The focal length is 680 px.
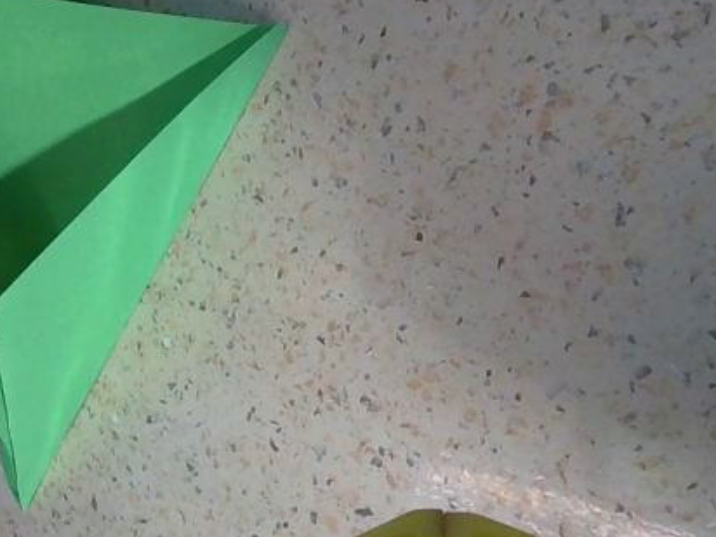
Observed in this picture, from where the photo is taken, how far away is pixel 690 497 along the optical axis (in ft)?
0.401

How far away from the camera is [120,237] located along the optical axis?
8.05 inches

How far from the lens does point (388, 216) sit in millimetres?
166

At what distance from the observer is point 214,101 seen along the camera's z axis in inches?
7.46

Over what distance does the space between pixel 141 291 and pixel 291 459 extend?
76mm

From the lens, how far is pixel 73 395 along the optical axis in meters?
0.239

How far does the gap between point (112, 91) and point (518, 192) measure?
0.363 feet

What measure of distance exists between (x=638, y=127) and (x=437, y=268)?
5.4cm

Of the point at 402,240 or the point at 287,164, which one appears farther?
the point at 287,164

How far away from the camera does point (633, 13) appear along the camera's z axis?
12.7cm

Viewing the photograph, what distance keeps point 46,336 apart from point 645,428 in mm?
174

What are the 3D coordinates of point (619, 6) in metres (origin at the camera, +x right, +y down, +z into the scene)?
(0.051, -0.051, 0.129)

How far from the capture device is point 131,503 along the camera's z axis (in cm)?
23.7

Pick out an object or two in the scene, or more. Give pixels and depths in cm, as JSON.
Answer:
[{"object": "plane", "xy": [70, 132], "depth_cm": 19.1}]

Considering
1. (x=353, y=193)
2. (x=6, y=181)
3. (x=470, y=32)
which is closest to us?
(x=470, y=32)

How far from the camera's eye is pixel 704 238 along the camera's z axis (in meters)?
0.120

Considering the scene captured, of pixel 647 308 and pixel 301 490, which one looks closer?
pixel 647 308

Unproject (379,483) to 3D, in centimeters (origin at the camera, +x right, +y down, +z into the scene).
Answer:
(0.6, 5.4, 17.0)
